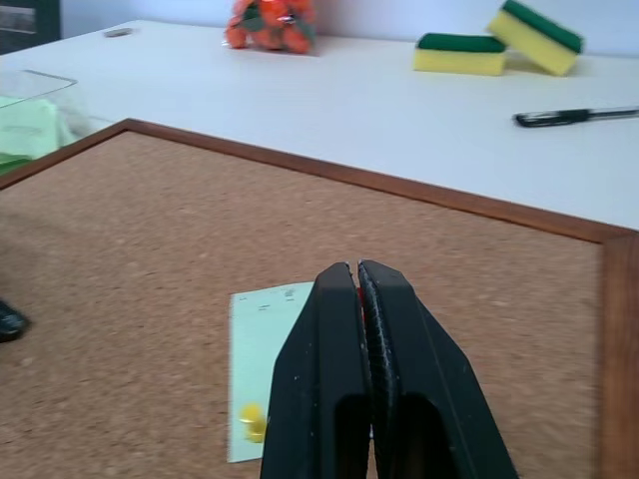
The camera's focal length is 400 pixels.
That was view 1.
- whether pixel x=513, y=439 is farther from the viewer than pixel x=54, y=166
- Nope
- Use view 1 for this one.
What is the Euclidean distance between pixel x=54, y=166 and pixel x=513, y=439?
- Best guess: 0.334 m.
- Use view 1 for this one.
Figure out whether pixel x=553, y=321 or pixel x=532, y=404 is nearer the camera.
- It looks like pixel x=532, y=404 is nearer.
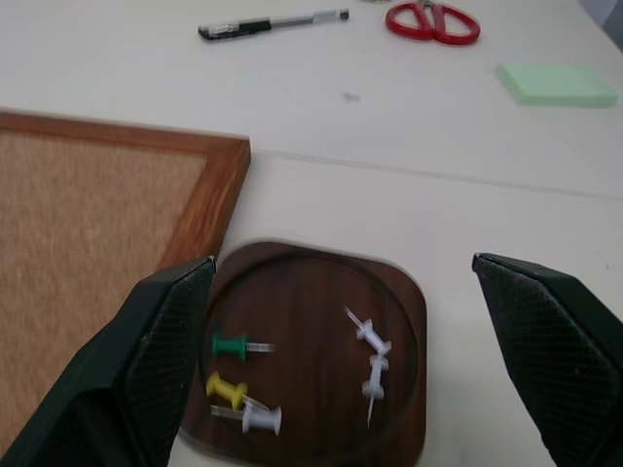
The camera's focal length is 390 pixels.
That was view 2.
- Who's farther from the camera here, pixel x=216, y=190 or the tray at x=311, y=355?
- Pixel x=216, y=190 is further away.
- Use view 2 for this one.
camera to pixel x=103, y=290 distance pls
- Around 0.155 m.
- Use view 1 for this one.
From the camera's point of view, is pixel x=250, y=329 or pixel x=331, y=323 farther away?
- Pixel x=250, y=329, I'd say.
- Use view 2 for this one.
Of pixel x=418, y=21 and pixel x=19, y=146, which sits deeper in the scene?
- Pixel x=418, y=21 is deeper.
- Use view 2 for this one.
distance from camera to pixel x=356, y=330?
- Looks like 0.154 m.
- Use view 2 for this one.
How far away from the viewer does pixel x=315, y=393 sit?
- The depth is 0.138 m.
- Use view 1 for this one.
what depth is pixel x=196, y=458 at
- 0.124 m.
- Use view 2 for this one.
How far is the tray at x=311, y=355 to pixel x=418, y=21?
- The distance is about 0.373 m.
